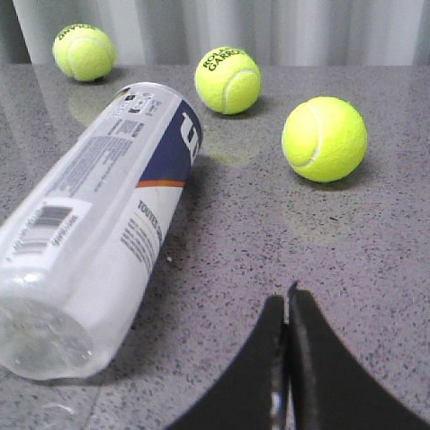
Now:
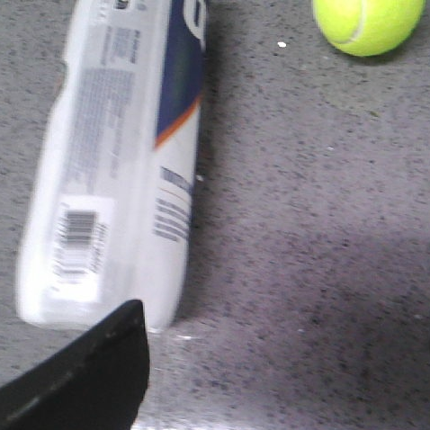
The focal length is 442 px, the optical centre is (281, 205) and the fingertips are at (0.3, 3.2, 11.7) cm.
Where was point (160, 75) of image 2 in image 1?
[153, 149]
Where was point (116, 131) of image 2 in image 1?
[107, 167]
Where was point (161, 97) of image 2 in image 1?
[150, 160]
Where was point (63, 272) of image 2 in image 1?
[21, 245]
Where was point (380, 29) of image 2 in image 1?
[334, 148]
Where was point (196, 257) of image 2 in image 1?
[152, 320]
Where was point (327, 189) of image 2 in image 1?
[291, 267]
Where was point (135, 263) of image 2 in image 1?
[96, 253]
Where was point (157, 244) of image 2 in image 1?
[122, 250]
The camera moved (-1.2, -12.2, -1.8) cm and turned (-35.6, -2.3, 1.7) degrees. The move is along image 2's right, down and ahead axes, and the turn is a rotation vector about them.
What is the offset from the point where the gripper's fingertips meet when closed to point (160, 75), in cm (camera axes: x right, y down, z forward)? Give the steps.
In image 1: (153, 149)
Lens distortion: small
With the camera's turn undone = (153, 149) rotated by (35.6, 2.3, -1.7) degrees = (125, -195)
Shift in y = -195 - 75 = -270 px
Pixels from centre = -195 - 205 = -400 px
Depth = (focal length × move down - pixels from centre × move ahead) / shift = (442 × (-12.2) - (-400) × (-1.8)) / (-270) = (-5392.4 - 720) / (-270) = -6112.4 / (-270) = 22.6 cm
Right of the camera = (x - centre x) × depth / focal length = (160 - 281) × 22.6 / 442 = -6.2 cm
Down from the camera = (y - centre y) × depth / focal length = (75 - 205) × 22.6 / 442 = -6.6 cm
From the fingertips = (right, down, depth) - fingertips = (-6.2, -6.6, 22.6) - (0.3, 3.2, 11.7) = (-6.5, -9.8, 10.9) cm
Between the fingers? no
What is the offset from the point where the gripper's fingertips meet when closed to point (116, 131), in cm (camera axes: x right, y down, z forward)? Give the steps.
In image 1: (107, 167)
Lens distortion: small
With the camera's turn undone = (107, 167) rotated by (35.6, 2.3, -1.7) degrees = (73, -161)
Shift in y = -161 - 131 = -292 px
Pixels from centre = -161 - 205 = -366 px
Depth = (focal length × move down - pixels from centre × move ahead) / shift = (442 × (-12.2) - (-366) × (-1.8)) / (-292) = (-5392.4 - 658.8) / (-292) = -6051.2 / (-292) = 20.7 cm
Right of the camera = (x - centre x) × depth / focal length = (116 - 281) × 20.7 / 442 = -7.7 cm
Down from the camera = (y - centre y) × depth / focal length = (131 - 205) × 20.7 / 442 = -3.5 cm
From the fingertips = (right, down, depth) - fingertips = (-7.7, -3.5, 20.7) - (0.3, 3.2, 11.7) = (-8.0, -6.7, 9.0) cm
Between the fingers? no
